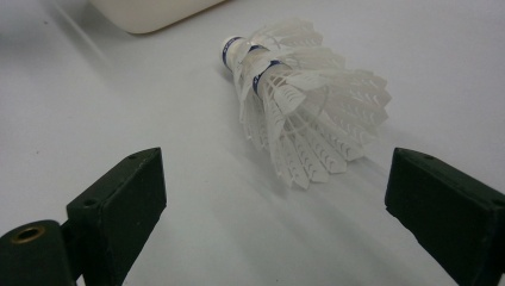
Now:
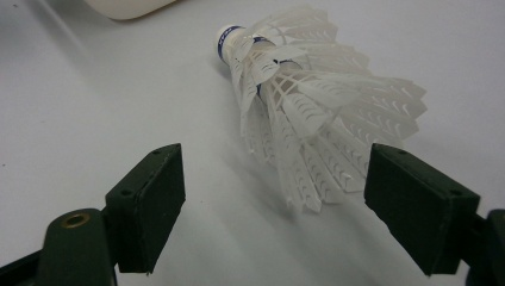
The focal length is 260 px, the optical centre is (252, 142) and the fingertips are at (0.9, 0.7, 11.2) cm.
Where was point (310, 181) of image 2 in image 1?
[299, 164]
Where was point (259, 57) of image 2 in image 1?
[256, 60]
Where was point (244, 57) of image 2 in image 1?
[243, 59]
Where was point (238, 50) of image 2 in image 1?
[240, 55]
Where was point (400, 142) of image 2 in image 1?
[375, 129]
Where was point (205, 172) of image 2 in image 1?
[209, 157]
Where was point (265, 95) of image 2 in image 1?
[261, 92]
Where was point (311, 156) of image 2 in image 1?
[301, 144]
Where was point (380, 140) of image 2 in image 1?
[359, 128]
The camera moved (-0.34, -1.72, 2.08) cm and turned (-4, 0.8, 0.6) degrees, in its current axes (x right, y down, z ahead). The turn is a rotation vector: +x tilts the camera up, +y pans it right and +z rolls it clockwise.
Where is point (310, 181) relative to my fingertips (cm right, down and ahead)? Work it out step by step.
Same point in image 1: (299, 164)
Lens distortion: small
With the camera's turn undone = (299, 164) rotated by (4, -0.8, -0.6) degrees = (295, 145)
Disparity in y = 145 - 181 = -36 px
Pixels from centre = 145 - 142 = 3 px
Depth = (focal length · move down - pixels from centre · move ahead) / disparity = (260 · (-1.72) - 3 · 2.08) / (-36) = (-447.2 - 6.24) / (-36) = -453.44 / (-36) = 12.6 cm
Right of the camera = (x - centre x) · depth / focal length = (310 - 252) · 12.6 / 260 = 2.8 cm
Down from the camera = (y - centre y) · depth / focal length = (181 - 142) · 12.6 / 260 = 1.9 cm
Offset = (right, down, depth) - fingertips = (2.8, 1.9, 12.6) - (0.9, 0.7, 11.2) = (1.9, 1.2, 1.4) cm
If I closed now, would that point be between the fingertips? maybe
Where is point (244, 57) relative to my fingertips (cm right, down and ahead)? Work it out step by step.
Same point in image 1: (243, 59)
Lens distortion: small
With the camera's turn undone = (243, 59) rotated by (4, -0.8, -0.6) degrees = (238, 39)
Disparity in y = 39 - 57 = -18 px
Pixels from centre = 39 - 142 = -103 px
Depth = (focal length · move down - pixels from centre · move ahead) / disparity = (260 · (-1.72) - (-103) · 2.08) / (-18) = (-447.2 - (-214.24)) / (-18) = -232.96 / (-18) = 12.9 cm
Right of the camera = (x - centre x) · depth / focal length = (244 - 252) · 12.9 / 260 = -0.4 cm
Down from the camera = (y - centre y) · depth / focal length = (57 - 142) · 12.9 / 260 = -4.2 cm
Offset = (right, down, depth) - fingertips = (-0.4, -4.2, 12.9) - (0.9, 0.7, 11.2) = (-1.3, -4.9, 1.7) cm
If I closed now, would that point be between the fingertips? no
